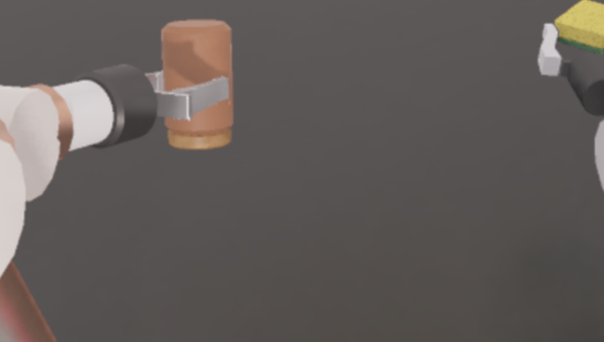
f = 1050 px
Q: Find the distance between the jar at pixel (196,66) and the camera. [centimetres] Just the number.
A: 102.4
Q: Find the distance between the sponge at pixel (592,26) and the camera. [centimetres] Just the number.
A: 114.4
Q: Find the distance between the spot at (183,76) and the camera. [centimetres] Just the number.
A: 102.9
